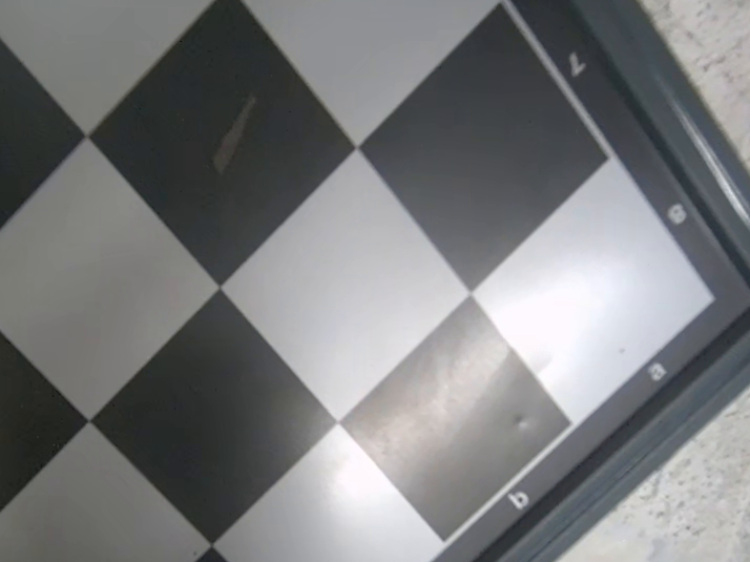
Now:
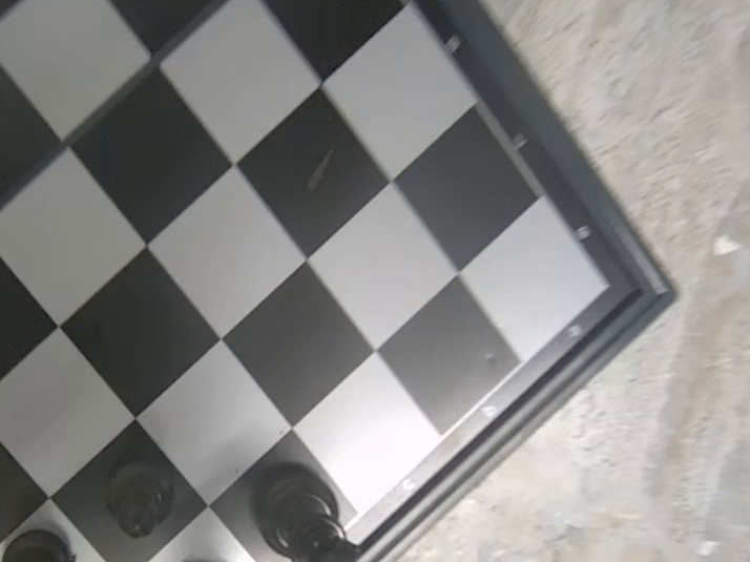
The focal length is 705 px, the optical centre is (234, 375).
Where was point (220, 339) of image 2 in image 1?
[87, 422]
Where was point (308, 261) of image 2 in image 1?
[222, 289]
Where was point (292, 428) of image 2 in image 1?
[212, 544]
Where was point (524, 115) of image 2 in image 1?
[582, 12]
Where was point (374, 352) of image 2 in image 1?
[336, 424]
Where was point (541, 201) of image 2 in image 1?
[610, 165]
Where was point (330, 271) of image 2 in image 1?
[260, 303]
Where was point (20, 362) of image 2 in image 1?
out of view
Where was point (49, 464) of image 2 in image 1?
out of view
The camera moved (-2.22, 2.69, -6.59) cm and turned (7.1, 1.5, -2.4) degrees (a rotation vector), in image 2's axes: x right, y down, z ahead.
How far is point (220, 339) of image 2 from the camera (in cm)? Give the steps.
Match in image 1: (87, 422)
Lens distortion: small
Corrected for the turn = (87, 422) rotated by (-7.1, -1.5, 2.4) degrees = (61, 505)
Parallax in y = 505 - 339 = 166 px
Pixels from centre = 505 - 375 = 130 px
Depth = (focal length * move down - pixels from centre * move ahead) / parallax = (705 * 2.69 - 130 * (-6.59)) / 166 = (1896.45 - (-856.7)) / 166 = 2753.15 / 166 = 16.6 cm
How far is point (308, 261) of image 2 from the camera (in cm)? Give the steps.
Match in image 1: (222, 289)
Lens distortion: small
Corrected for the turn = (222, 289) rotated by (-7.1, -1.5, 2.4) degrees = (205, 376)
Parallax in y = 376 - 261 = 115 px
Pixels from centre = 376 - 375 = 1 px
Depth = (focal length * move down - pixels from centre * move ahead) / parallax = (705 * 2.69 - 1 * (-6.59)) / 115 = (1896.45 - (-6.59)) / 115 = 1903.04 / 115 = 16.5 cm
